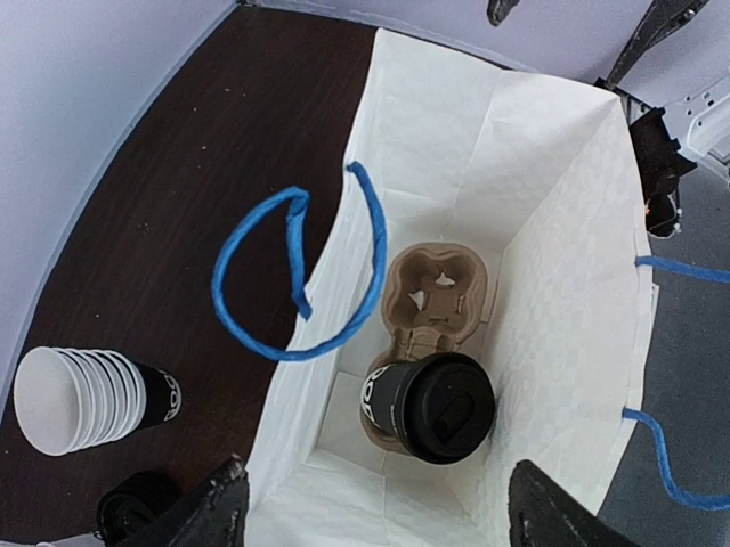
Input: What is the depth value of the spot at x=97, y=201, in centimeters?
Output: 47.6cm.
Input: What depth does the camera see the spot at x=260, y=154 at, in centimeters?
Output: 48.6cm.
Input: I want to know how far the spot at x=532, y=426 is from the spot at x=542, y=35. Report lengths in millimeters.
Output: 587mm.
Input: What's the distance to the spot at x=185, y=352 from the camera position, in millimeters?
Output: 420mm.
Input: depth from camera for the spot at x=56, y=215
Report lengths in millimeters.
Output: 451mm.
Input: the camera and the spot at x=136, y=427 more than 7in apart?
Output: Yes.
